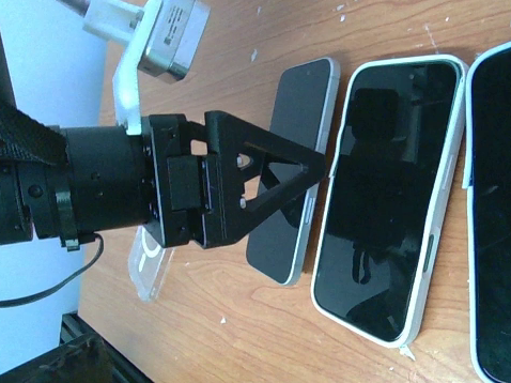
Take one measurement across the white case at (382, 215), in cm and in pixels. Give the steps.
True size ≈ 15.1 cm
Opposite edges: (358, 333), (416, 57)
Size in the image = √((416 - 358)² + (333 - 57)²) = 282 px
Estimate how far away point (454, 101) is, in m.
0.199
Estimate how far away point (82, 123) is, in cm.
71.4
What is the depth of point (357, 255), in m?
0.237
